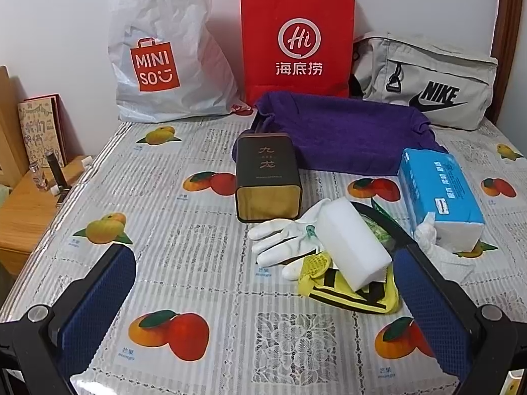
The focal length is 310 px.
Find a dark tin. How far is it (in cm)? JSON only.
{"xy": [268, 179], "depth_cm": 37.0}
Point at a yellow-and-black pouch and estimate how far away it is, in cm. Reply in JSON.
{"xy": [351, 293], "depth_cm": 27.3}
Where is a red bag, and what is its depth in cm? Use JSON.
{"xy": [298, 41], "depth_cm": 58.6}
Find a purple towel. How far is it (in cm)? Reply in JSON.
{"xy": [346, 131], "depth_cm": 57.9}
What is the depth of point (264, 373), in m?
0.232
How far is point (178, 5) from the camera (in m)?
0.474
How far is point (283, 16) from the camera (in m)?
0.557
